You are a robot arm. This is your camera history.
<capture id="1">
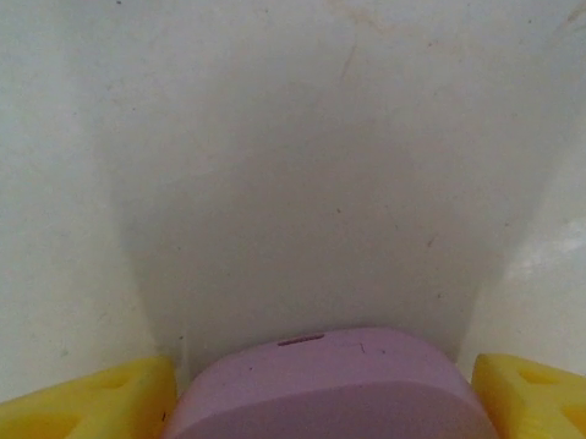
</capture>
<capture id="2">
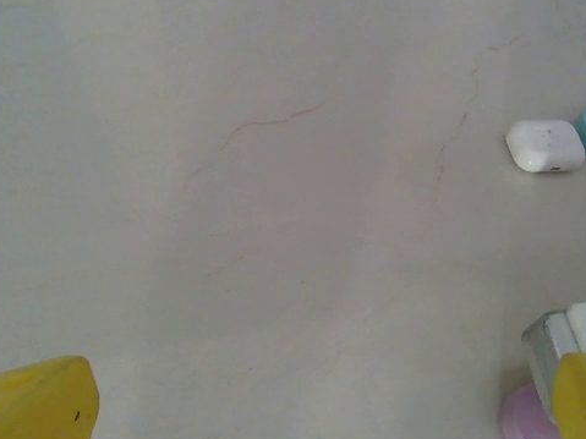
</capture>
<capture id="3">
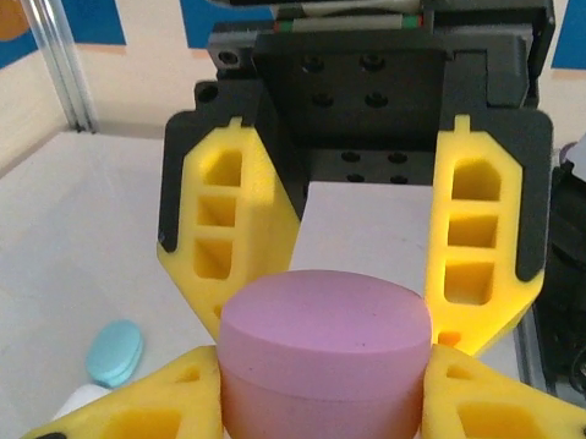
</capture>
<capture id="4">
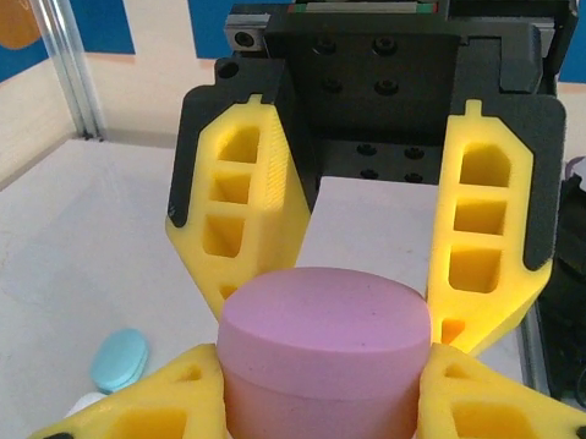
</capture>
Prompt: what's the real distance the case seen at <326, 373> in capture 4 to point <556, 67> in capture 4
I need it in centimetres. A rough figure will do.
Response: 11

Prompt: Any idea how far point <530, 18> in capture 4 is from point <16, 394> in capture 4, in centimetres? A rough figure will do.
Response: 49

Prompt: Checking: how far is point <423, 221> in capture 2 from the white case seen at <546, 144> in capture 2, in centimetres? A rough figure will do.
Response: 12

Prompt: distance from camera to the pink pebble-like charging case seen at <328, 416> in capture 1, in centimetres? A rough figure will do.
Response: 7

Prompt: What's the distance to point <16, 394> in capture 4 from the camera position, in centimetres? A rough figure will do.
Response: 44

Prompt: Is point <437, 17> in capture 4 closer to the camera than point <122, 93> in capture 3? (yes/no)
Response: yes

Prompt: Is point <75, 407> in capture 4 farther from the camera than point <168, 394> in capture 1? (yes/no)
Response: yes

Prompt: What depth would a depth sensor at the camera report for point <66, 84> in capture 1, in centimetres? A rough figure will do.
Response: 8

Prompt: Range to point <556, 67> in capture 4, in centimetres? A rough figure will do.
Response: 13

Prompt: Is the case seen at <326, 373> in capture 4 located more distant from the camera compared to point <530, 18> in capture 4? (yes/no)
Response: no

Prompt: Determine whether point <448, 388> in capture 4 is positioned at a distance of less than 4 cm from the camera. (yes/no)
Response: no

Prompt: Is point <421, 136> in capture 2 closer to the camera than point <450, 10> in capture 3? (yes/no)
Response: no

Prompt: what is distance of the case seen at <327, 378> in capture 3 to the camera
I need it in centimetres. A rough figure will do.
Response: 7

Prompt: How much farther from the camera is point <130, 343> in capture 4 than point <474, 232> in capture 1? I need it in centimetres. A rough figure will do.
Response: 36

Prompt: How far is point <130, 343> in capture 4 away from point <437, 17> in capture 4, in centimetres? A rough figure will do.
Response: 41

